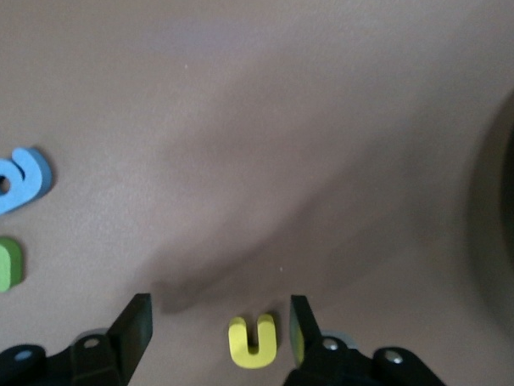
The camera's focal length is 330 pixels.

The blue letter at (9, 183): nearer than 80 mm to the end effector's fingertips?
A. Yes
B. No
B
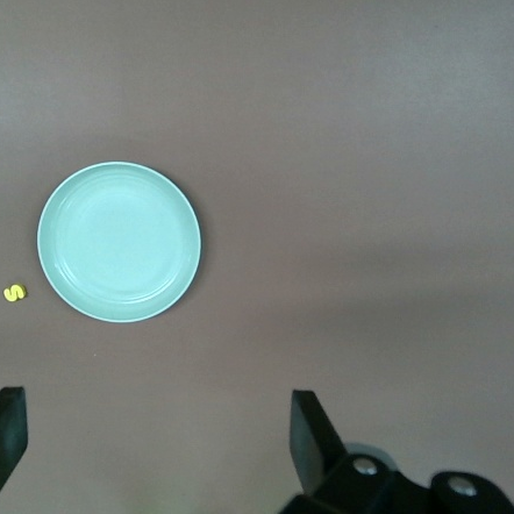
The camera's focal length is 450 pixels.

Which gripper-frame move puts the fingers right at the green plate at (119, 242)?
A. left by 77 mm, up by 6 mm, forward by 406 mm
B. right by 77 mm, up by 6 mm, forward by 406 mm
A
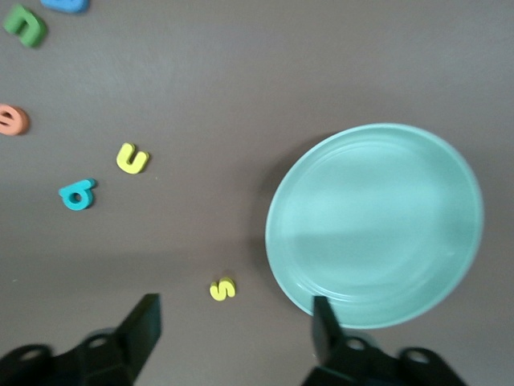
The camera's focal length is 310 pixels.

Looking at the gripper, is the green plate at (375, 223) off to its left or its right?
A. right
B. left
A
